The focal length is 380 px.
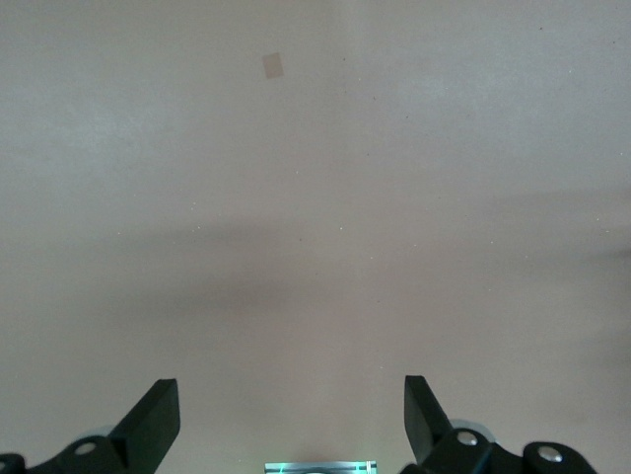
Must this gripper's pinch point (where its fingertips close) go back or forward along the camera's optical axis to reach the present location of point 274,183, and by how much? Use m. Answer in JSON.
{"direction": "forward", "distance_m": 0.382}

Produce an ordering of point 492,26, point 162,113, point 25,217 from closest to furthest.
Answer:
point 492,26 → point 162,113 → point 25,217

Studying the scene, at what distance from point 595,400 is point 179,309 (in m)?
0.672

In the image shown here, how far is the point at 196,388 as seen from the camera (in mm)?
639

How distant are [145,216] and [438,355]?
1.632ft

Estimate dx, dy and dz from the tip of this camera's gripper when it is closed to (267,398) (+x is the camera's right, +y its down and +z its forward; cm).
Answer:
(-7.5, 19.9, 47.1)

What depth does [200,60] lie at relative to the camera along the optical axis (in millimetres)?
512

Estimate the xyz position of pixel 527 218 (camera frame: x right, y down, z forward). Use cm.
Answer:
(29.5, -3.2, 53.5)

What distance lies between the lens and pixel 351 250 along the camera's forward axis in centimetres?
56.3

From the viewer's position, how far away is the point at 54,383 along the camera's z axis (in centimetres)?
65.4

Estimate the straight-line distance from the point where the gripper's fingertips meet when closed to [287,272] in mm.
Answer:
415

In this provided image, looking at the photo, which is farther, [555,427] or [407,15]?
[555,427]

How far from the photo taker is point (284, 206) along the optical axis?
0.554 metres

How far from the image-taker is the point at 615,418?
1.980ft

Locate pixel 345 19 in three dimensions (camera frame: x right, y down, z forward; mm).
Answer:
(35, -285, 489)

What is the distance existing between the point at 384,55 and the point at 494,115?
166mm

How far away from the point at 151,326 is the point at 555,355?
25.11 inches

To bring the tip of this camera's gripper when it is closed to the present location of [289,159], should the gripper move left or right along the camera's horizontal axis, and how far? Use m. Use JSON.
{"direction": "left", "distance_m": 0.031}

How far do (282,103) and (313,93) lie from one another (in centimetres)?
4.3

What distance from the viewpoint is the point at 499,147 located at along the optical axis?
515 millimetres

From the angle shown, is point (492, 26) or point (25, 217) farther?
point (25, 217)

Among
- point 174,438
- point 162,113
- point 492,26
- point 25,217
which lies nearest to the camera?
point 174,438

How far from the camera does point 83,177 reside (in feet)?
1.846

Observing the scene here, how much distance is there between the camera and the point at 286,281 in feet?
1.909

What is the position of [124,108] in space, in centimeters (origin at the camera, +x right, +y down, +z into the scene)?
(-27.3, -18.7, 53.5)

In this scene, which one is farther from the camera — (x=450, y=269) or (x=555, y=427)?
(x=555, y=427)

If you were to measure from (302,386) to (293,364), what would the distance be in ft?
0.138
